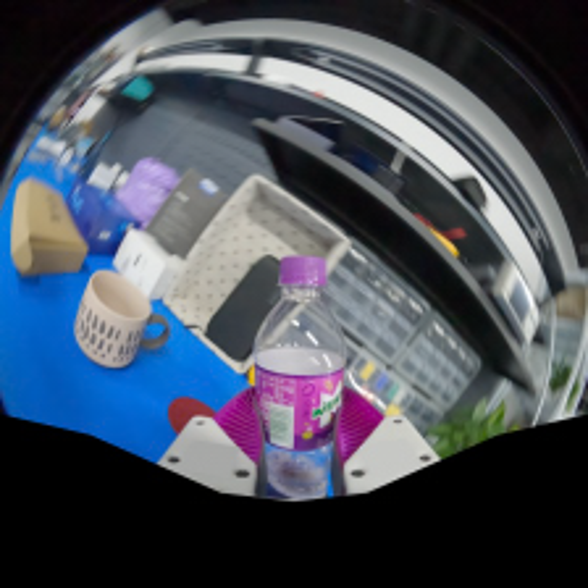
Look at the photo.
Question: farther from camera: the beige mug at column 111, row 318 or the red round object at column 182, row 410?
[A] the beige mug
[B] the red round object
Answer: B

